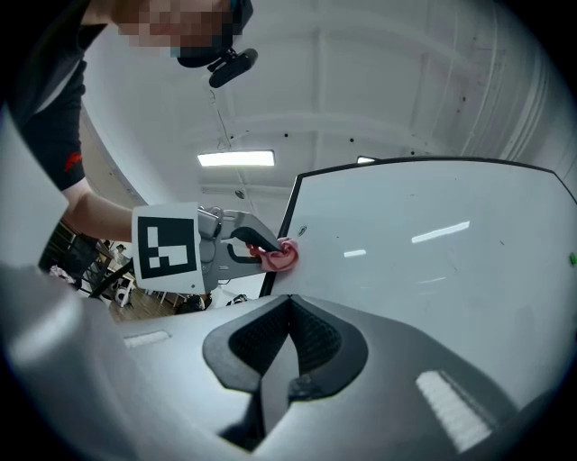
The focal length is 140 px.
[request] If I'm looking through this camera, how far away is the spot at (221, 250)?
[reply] 16.1 cm.
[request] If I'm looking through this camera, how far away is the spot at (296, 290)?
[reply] 20.2 cm.
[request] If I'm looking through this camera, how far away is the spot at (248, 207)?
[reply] 342.6 cm.
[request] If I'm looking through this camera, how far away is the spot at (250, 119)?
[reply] 187.9 cm.
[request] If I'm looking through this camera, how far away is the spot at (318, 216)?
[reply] 27.8 cm.
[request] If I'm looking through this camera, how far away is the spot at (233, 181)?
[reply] 291.8 cm.
